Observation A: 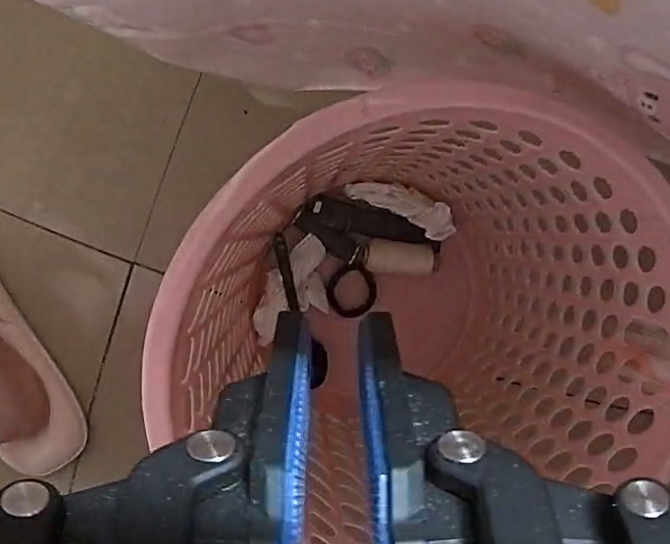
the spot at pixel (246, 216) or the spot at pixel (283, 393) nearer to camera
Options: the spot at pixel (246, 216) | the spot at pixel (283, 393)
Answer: the spot at pixel (283, 393)
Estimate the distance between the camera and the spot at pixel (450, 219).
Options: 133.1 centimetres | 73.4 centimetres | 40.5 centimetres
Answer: 40.5 centimetres
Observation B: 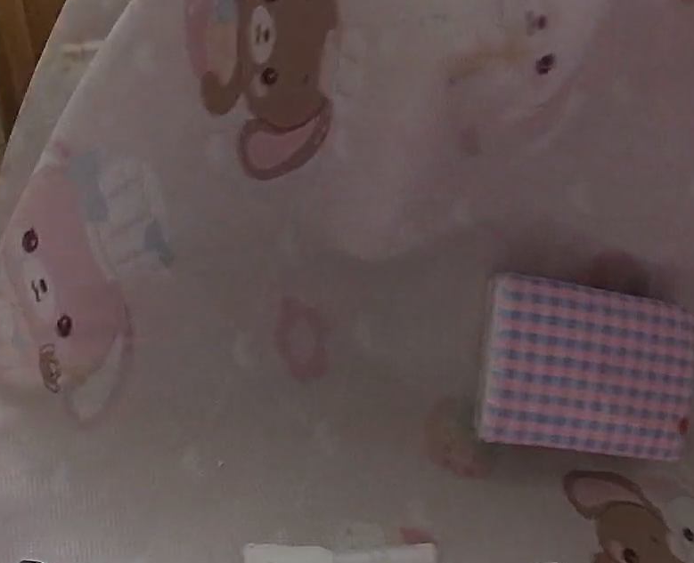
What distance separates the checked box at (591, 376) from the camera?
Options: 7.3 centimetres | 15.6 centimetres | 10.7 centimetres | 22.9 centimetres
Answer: 15.6 centimetres
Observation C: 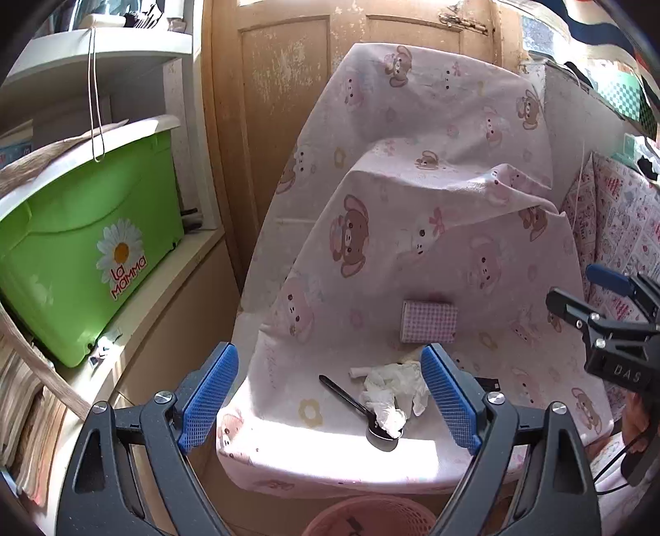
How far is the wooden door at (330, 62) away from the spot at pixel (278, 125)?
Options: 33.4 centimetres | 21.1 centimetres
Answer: 21.1 centimetres
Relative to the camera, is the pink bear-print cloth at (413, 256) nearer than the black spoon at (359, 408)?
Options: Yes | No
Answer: No
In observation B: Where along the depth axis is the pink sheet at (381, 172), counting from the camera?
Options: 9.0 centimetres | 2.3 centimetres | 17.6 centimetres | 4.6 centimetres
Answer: 17.6 centimetres
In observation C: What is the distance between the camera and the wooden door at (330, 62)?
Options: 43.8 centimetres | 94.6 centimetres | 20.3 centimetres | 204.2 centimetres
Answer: 43.8 centimetres
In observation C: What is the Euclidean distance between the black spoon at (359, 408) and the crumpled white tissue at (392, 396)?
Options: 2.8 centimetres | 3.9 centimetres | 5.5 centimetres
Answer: 3.9 centimetres
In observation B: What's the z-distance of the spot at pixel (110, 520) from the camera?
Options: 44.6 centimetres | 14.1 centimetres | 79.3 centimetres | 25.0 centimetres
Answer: 14.1 centimetres
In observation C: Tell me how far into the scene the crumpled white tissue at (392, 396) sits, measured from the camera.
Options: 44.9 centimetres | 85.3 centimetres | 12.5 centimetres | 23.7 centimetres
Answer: 23.7 centimetres
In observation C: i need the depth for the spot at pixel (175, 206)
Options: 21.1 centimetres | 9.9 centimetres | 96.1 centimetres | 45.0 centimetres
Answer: 45.0 centimetres
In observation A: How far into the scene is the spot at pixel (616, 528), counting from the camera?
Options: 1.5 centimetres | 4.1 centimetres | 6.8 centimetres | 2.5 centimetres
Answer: 6.8 centimetres
